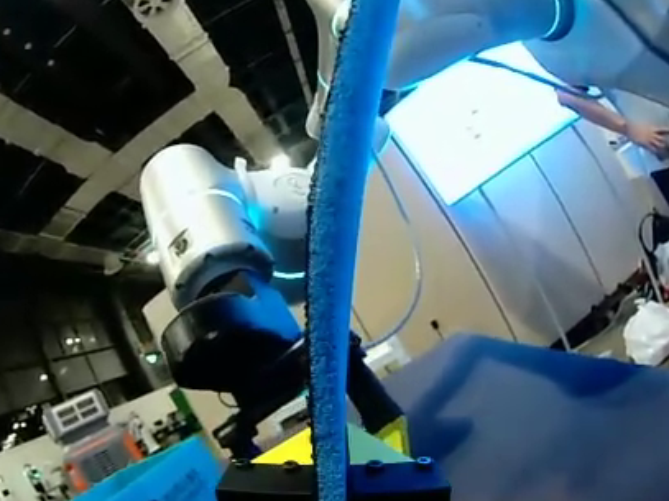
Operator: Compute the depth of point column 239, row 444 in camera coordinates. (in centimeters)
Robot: 22.1
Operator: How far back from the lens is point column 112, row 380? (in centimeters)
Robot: 631.3
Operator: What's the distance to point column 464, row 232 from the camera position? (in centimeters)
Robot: 200.1
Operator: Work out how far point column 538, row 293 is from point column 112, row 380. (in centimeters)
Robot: 813.9
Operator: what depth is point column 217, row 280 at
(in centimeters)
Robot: 26.0
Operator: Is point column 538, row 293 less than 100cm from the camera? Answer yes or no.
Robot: no
